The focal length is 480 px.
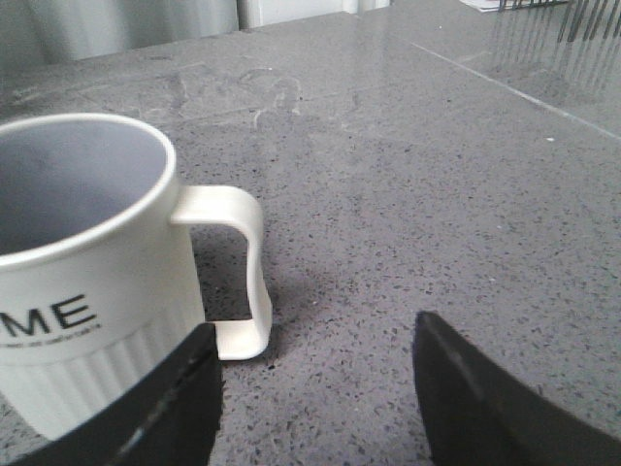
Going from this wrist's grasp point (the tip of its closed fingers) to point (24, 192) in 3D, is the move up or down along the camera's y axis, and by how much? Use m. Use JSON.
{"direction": "up", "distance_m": 0.043}

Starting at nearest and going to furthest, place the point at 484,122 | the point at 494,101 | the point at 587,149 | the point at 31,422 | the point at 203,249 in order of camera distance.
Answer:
the point at 31,422 < the point at 203,249 < the point at 587,149 < the point at 484,122 < the point at 494,101

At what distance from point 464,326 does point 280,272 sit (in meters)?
0.094

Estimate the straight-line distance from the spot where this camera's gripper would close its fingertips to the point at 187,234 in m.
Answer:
0.074

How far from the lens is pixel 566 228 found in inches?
10.88

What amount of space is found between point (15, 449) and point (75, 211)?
0.300 ft

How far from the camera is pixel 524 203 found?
0.296 m

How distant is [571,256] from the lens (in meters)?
0.258

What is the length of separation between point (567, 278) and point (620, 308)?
2.6 cm

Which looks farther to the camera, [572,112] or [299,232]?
[572,112]

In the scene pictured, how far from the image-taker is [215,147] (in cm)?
35.5

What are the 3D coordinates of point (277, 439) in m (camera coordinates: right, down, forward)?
(-0.011, 0.082, 0.181)

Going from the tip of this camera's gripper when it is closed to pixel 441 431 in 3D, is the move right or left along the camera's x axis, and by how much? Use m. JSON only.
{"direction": "right", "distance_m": 0.024}

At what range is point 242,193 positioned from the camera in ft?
0.542

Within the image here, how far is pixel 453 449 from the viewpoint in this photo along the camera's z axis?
89 mm

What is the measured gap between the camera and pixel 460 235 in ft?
0.894

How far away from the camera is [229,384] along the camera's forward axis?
0.199 m

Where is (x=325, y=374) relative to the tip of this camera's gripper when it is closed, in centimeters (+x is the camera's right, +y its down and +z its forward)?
(0.5, 3.2, 8.6)

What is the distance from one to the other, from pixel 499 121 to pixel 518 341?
22.1 cm

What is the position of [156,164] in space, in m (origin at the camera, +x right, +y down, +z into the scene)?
(-0.053, -0.020, 0.168)

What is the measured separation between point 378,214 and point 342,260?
48mm

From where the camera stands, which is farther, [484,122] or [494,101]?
[494,101]

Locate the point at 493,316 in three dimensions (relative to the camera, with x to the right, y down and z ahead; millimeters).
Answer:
(87, 44, 226)

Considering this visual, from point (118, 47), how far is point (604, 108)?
49.6 cm

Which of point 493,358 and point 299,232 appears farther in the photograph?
point 299,232

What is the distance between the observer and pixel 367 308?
0.230 meters

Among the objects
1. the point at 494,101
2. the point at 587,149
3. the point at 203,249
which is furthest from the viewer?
the point at 494,101
